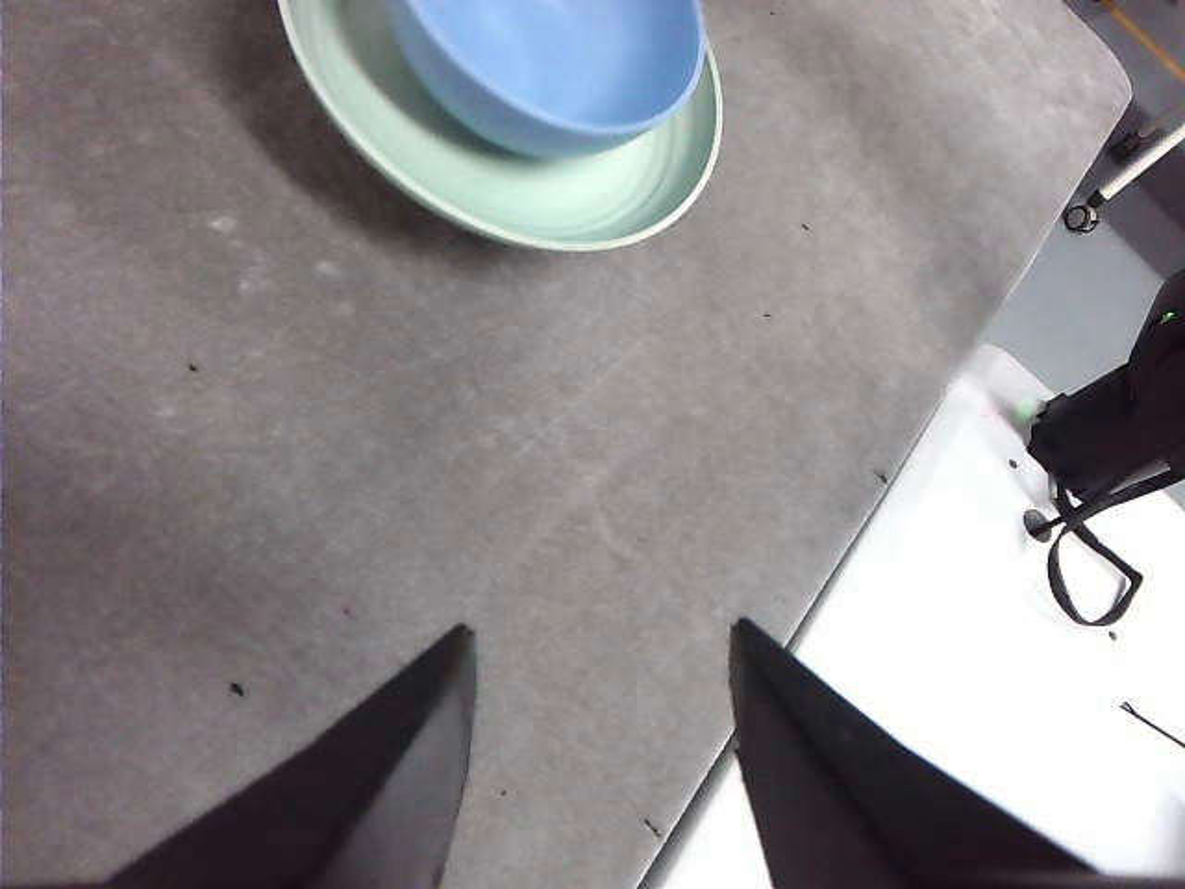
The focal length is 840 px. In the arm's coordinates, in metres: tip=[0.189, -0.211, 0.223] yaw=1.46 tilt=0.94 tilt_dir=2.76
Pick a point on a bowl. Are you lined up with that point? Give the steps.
Bowl: pixel (552, 78)
Spot straight below the gripper: (407, 819)
Offset right in the picture ≈ 0.025 m
Offset up in the picture ≈ 0.339 m
Picture right, in the arm's axes = (cos(yaw), sin(yaw)) = (cos(1.46), sin(1.46)) = (0.111, 0.994)
Picture up, in the arm's axes = (-sin(yaw), cos(yaw)) = (-0.994, 0.111)
Move = offset right × picture right + offset up × picture up = 0.025 × (0.111, 0.994) + 0.339 × (-0.994, 0.111) = (-0.334, 0.062) m
New position = tip + move = (0.189, -0.211) + (-0.334, 0.062) = (-0.145, -0.149) m
Distance to move = √((-0.334)² + 0.062²) = 0.340 m
Lined up (within 0.02 m)? 0.340 ≥ 0.02, so no
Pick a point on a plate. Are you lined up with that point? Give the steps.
Plate: pixel (611, 199)
Spot straight below the gripper: (407, 819)
Offset right in the picture ≈ 0.067 m
Offset up in the picture ≈ 0.296 m
Picture right, in the arm's axes = (cos(yaw), sin(yaw)) = (cos(1.46), sin(1.46)) = (0.111, 0.994)
Picture up, in the arm's axes = (-sin(yaw), cos(yaw)) = (-0.994, 0.111)
Move = offset right × picture right + offset up × picture up = 0.067 × (0.111, 0.994) + 0.296 × (-0.994, 0.111) = (-0.287, 0.099) m
New position = tip + move = (0.189, -0.211) + (-0.287, 0.099) = (-0.098, -0.112) m
Distance to move = √((-0.287)² + 0.099²) = 0.304 m
Lined up (within 0.02 m)? 0.304 ≥ 0.02, so no
